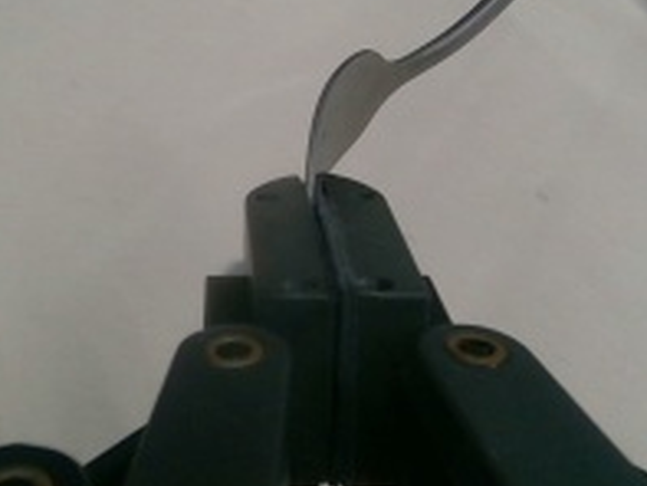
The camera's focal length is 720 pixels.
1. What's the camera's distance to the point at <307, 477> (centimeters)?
~8.3 cm
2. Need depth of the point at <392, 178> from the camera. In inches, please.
~8.8 in
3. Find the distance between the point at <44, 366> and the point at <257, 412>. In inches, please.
~5.5 in
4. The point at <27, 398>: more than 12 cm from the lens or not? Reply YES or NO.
YES
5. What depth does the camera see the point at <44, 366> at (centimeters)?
~18.7 cm
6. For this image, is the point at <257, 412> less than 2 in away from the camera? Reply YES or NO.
NO
